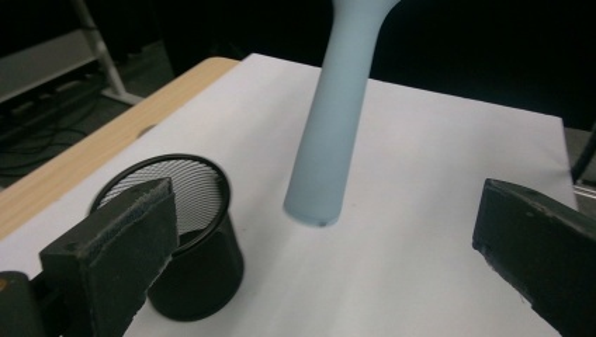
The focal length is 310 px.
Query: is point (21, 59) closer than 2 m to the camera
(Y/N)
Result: Y
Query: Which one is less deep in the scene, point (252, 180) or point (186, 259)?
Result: point (186, 259)
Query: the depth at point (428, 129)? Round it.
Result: 0.41 m
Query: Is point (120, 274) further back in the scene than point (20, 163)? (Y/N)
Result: N
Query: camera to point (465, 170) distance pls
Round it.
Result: 0.36 m
